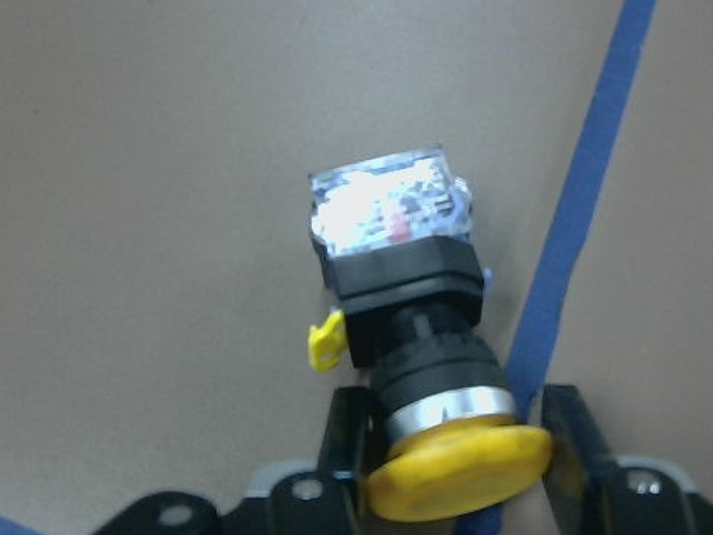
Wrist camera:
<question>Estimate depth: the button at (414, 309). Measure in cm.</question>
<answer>About 15.2 cm.</answer>
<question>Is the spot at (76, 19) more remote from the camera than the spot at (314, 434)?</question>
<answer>Yes.</answer>
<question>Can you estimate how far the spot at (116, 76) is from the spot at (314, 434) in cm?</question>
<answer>About 13.0 cm.</answer>
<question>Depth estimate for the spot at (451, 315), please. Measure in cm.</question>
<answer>About 15.3 cm.</answer>
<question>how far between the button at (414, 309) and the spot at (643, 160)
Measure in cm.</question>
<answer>About 9.0 cm.</answer>
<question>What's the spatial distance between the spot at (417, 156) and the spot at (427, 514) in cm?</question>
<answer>About 7.9 cm.</answer>
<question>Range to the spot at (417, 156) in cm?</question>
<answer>About 16.8 cm.</answer>
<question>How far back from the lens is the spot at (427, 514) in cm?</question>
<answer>About 14.4 cm.</answer>
